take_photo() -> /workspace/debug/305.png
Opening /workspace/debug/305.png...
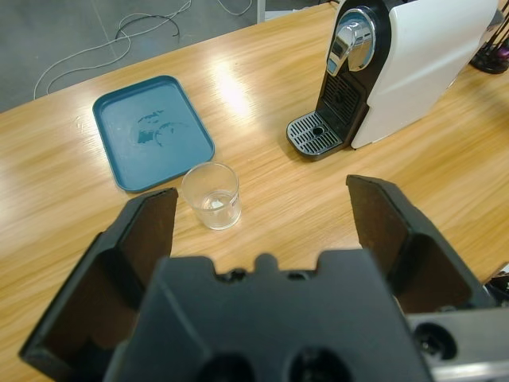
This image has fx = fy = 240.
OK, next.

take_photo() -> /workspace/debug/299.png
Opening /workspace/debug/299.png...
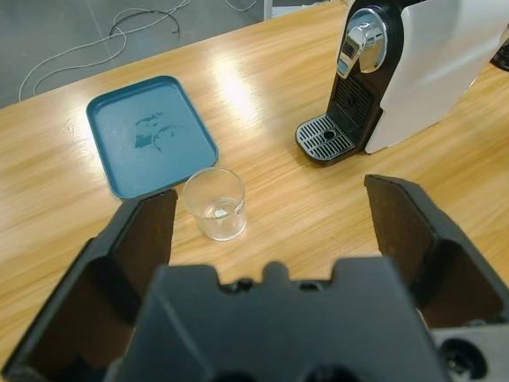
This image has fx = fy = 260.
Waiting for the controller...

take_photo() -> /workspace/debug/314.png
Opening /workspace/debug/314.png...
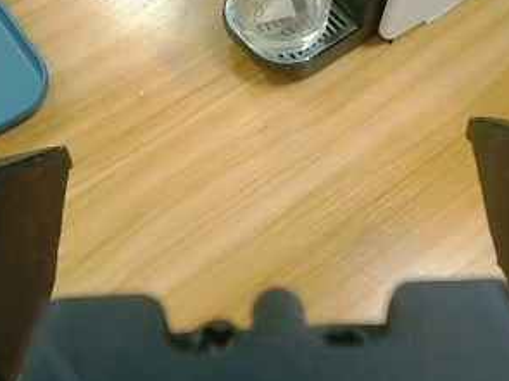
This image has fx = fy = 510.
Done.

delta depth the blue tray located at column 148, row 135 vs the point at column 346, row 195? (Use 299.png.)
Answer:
6.9 cm
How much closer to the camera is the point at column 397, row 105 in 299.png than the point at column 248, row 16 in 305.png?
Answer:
149.4 cm
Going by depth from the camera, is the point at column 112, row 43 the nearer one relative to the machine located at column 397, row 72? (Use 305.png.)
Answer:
no
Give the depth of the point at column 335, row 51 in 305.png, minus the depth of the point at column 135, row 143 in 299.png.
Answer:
-17.1 cm
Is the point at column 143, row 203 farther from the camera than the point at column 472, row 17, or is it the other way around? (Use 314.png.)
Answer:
the point at column 472, row 17
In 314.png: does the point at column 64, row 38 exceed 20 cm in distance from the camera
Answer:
yes
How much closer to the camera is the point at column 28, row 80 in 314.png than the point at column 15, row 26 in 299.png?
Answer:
168.5 cm
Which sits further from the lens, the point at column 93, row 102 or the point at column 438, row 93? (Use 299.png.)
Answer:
the point at column 93, row 102
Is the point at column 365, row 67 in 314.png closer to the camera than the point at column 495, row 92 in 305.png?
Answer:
yes
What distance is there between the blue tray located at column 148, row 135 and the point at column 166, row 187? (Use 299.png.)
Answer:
11.6 cm
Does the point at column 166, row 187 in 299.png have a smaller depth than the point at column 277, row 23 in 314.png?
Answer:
no
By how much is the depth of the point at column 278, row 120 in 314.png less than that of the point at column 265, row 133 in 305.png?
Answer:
8.0 cm
